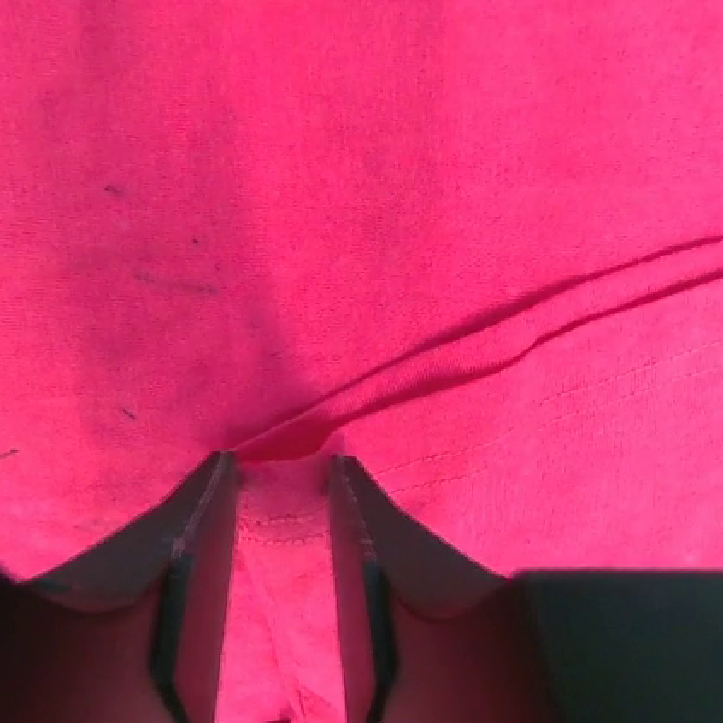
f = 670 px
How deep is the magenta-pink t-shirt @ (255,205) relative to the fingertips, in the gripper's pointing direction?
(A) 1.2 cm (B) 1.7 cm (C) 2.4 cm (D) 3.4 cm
D
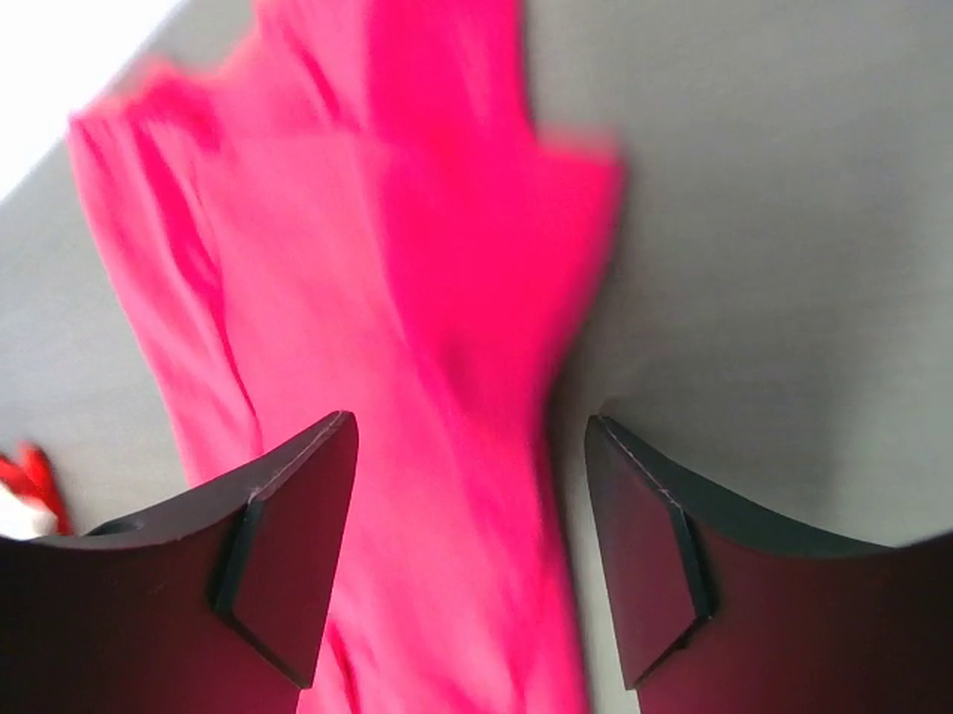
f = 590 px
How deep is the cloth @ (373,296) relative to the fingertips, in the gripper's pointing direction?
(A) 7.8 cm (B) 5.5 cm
B
